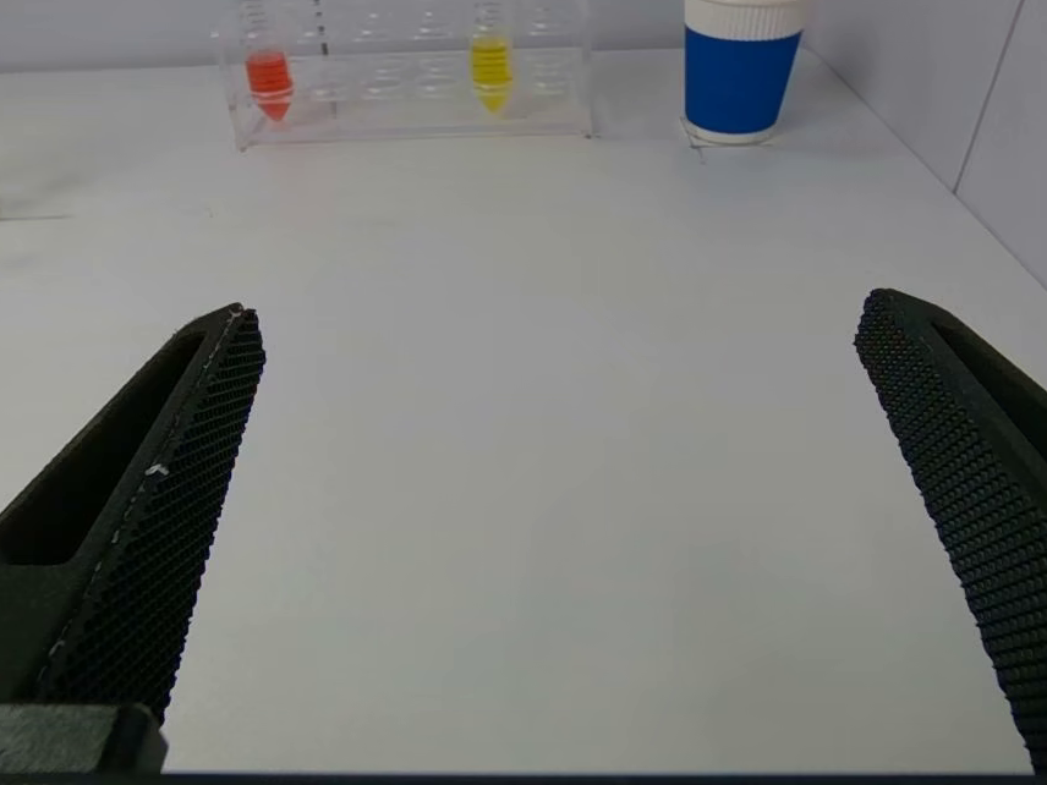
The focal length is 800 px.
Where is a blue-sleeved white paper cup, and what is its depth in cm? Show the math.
Pixel: (745, 0)
Endpoints: (685, 55), (794, 55)
Size in pixels = 794 − 685 = 109 px
True size ≈ 6.3 cm
Depth = focal length × true size / size in pixels = 800 × 6.3 / 109 = 46.2 cm
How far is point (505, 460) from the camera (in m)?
0.297
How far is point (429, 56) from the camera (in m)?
0.592
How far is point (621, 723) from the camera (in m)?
0.216
